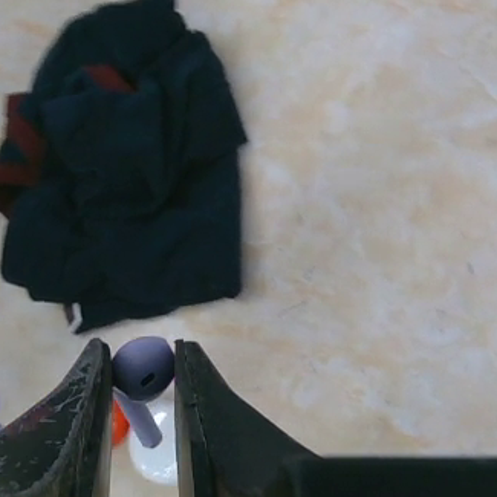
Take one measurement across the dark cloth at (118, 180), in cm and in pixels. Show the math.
Real size ≈ 22.2 cm
Opposite edges: (82, 15), (148, 316)
Size in pixels = √((148 - 82)² + (316 - 15)²) = 308 px
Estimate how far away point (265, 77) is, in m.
0.438
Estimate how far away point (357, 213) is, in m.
0.379
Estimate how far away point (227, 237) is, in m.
0.378
